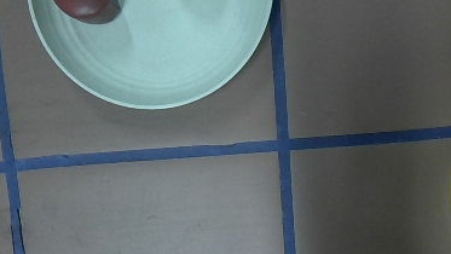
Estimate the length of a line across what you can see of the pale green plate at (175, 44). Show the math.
Actual span ~ 19.4 cm
Edges: (30, 11), (269, 11)
Span in the image = 269 - 30 = 239 px
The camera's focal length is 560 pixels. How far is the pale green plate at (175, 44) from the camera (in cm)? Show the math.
Depth = focal length * actual span / span in the image = 560 * 19.4 / 239 = 45.5 cm
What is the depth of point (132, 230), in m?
0.498
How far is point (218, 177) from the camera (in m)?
0.490
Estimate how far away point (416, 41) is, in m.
0.471
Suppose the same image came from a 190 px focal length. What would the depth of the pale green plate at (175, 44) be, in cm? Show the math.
Depth = focal length * actual span / span in the image = 190 * 19.4 / 239 = 15.4 cm
